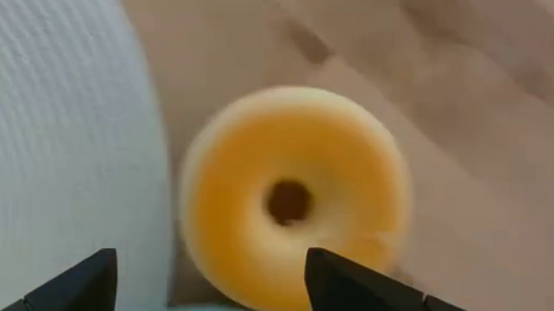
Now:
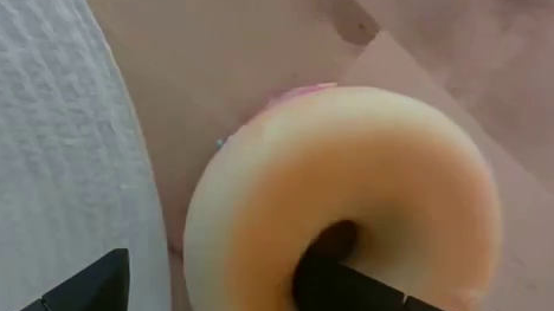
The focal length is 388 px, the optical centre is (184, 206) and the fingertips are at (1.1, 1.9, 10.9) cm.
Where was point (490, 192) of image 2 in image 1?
[399, 162]
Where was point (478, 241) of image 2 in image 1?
[386, 198]
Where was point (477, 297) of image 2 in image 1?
[386, 239]
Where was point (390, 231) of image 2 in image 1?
[320, 188]
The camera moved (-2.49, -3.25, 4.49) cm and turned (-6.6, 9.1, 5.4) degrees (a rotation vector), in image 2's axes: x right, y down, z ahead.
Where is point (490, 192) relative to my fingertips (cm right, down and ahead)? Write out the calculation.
In image 1: (399, 162)
Lens distortion: small
Corrected for the turn = (399, 162) rotated by (6.6, -9.1, -5.4) degrees = (321, 104)
Parallax in x = 321 - 490 = -169 px
Pixels from centre = 321 - 184 = 137 px
Depth = (focal length × move right - pixels from centre × move ahead) / parallax = (388 × (-2.49) - 137 × 4.49) / (-169) = (-966.12 - 615.13) / (-169) = -1581.25 / (-169) = 9.4 cm
Right of the camera = (x - centre x) × depth / focal length = (490 - 184) × 9.4 / 388 = 7.4 cm
Down from the camera = (y - centre y) × depth / focal length = (192 - 206) × 9.4 / 388 = -0.3 cm
From the fingertips = (right, down, depth) - fingertips = (7.4, -0.3, 9.4) - (1.1, 1.9, 10.9) = (6.3, -2.2, -1.5) cm
If I closed now, would that point be between the fingertips? no
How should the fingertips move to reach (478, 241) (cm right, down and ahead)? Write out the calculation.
In image 1: (386, 198)
Lens distortion: small
Corrected for the turn = (386, 198) rotated by (6.6, -9.1, -5.4) degrees = (311, 140)
Parallax in x = 311 - 478 = -167 px
Pixels from centre = 311 - 184 = 127 px
Depth = (focal length × move right - pixels from centre × move ahead) / parallax = (388 × (-2.49) - 127 × 4.49) / (-167) = (-966.12 - 570.23) / (-167) = -1536.35 / (-167) = 9.2 cm
Right of the camera = (x - centre x) × depth / focal length = (478 - 184) × 9.2 / 388 = 7.0 cm
Down from the camera = (y - centre y) × depth / focal length = (241 - 206) × 9.2 / 388 = 0.8 cm
From the fingertips = (right, down, depth) - fingertips = (7.0, 0.8, 9.2) - (1.1, 1.9, 10.9) = (5.9, -1.1, -1.7) cm
If I closed now, would that point be between the fingertips? no
